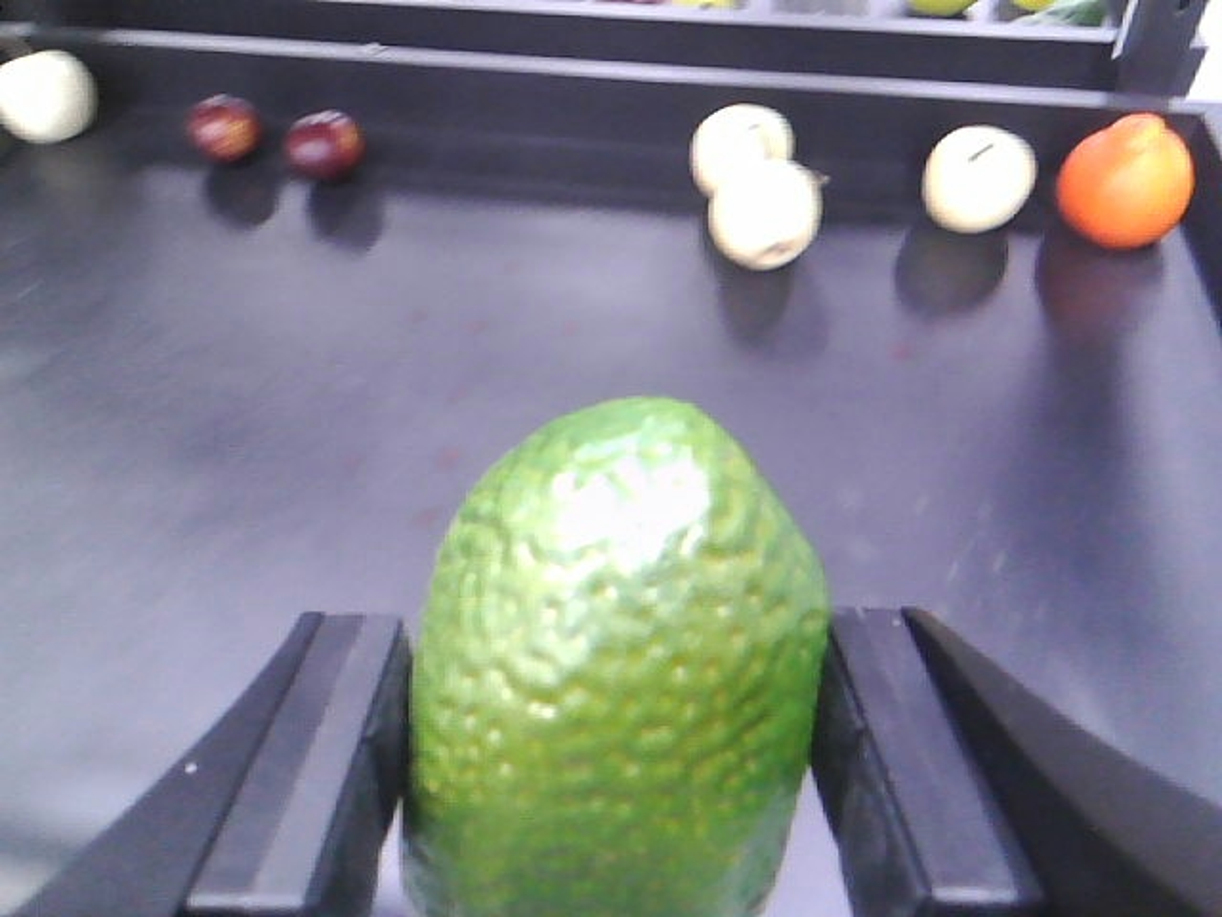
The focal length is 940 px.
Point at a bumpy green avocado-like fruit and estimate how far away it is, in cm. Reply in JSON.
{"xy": [621, 644], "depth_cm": 9.9}
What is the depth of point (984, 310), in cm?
72.5
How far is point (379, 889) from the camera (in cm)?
40.4
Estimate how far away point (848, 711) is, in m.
0.110
